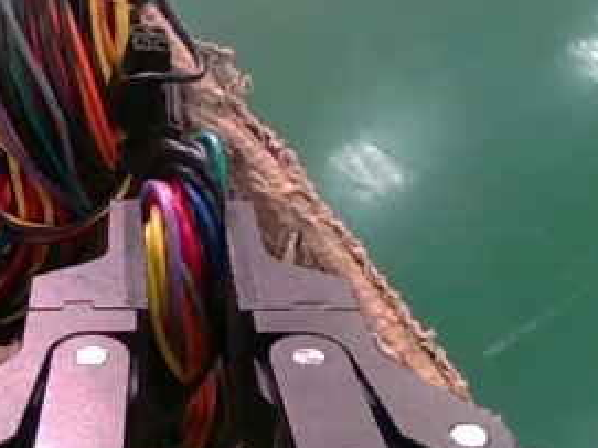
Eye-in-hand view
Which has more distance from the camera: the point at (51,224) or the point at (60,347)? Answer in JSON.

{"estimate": "point at (51,224)"}

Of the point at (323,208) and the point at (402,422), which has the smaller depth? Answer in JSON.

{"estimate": "point at (402,422)"}

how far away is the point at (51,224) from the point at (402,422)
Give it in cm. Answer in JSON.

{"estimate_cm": 11.3}

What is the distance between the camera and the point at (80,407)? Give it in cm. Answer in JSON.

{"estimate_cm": 10.1}

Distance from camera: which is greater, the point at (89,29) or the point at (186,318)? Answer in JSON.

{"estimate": "point at (89,29)"}

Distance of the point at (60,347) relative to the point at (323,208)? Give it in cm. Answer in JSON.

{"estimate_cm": 8.2}

